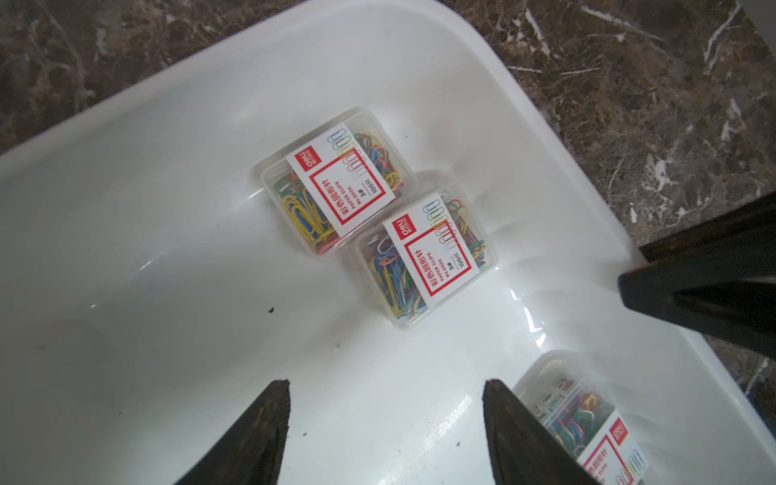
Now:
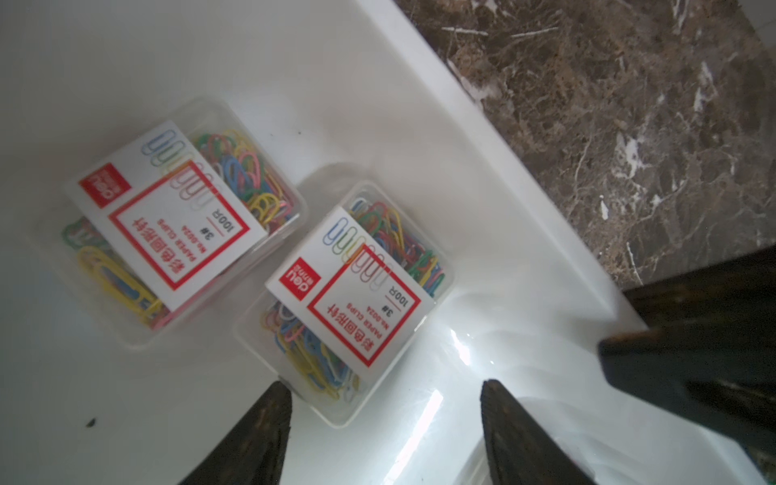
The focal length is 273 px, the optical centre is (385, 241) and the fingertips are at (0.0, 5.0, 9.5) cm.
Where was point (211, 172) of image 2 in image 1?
[365, 156]
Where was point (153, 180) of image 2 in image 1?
[333, 158]
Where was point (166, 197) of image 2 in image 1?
[340, 169]
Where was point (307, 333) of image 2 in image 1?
[394, 264]
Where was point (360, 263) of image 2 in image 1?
[441, 231]
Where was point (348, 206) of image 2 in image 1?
[440, 194]
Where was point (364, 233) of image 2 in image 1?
[447, 213]
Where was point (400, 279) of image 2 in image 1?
[462, 250]
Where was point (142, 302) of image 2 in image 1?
[313, 234]
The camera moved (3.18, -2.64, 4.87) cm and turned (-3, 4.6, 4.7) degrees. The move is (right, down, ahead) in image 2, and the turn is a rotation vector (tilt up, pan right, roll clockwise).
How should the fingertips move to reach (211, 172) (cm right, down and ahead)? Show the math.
Match in image 1: (365, 156)
Lens distortion: small
With the camera's turn undone = (365, 156) rotated by (3, -4.6, -4.7) degrees = (335, 142)
Parallax in x = 335 − 211 = 124 px
Pixels from centre = 335 − 385 = -50 px
Depth = (focal length × move right − pixels from centre × move ahead) ÷ parallax = (273 × 3.18 − (-50) × 4.87) ÷ 124 = (868.14 − (-243.5)) ÷ 124 = 1111.64 ÷ 124 = 9.0 cm
Right of the camera ≈ -5.7 cm
Down from the camera ≈ -2.1 cm
Offset = (right, down, depth) − fingertips = (-5.7, -2.1, 9.0) − (0.0, 5.0, 9.5) = (-5.7, -7.1, -0.5) cm
Is that point where the fingertips would close? no
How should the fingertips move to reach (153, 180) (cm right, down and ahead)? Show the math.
Match in image 1: (333, 158)
Lens distortion: small
With the camera's turn undone = (333, 158) rotated by (3, -4.6, -4.7) degrees = (301, 146)
Parallax in x = 301 − 153 = 148 px
Pixels from centre = 301 − 385 = -84 px
Depth = (focal length × move right − pixels from centre × move ahead) ÷ parallax = (273 × 3.18 − (-84) × 4.87) ÷ 148 = (868.14 − (-409.08)) ÷ 148 = 1277.22 ÷ 148 = 8.6 cm
Right of the camera = (x − centre x) × depth ÷ focal length = (153 − 385) × 8.6 ÷ 273 = -7.3 cm
Down from the camera = (y − centre y) × depth ÷ focal length = (180 − 241) × 8.6 ÷ 273 = -1.9 cm
Offset = (right, down, depth) − fingertips = (-7.3, -1.9, 8.6) − (0.0, 5.0, 9.5) = (-7.3, -6.9, -0.9) cm
Is that point where the fingertips would close? no
